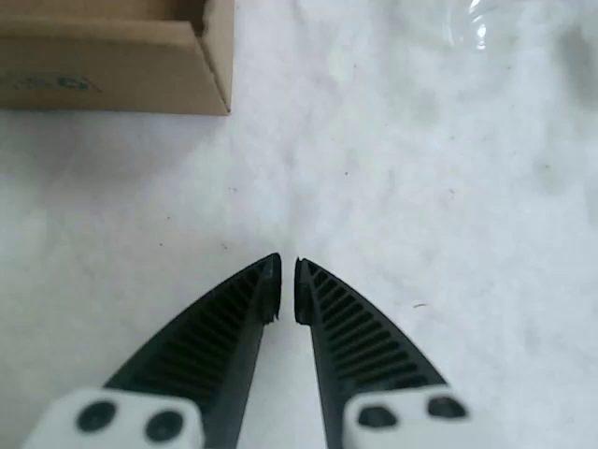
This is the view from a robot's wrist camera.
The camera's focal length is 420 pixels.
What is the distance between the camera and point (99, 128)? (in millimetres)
The depth is 149 mm.
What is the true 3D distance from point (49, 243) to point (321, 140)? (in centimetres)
About 10.2 cm.
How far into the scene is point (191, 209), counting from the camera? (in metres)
It's about 0.150 m away.
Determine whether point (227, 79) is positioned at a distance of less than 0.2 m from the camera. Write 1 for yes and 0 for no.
1
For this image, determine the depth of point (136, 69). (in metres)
Close to 0.108 m.
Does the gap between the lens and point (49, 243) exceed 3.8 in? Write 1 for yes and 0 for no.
1
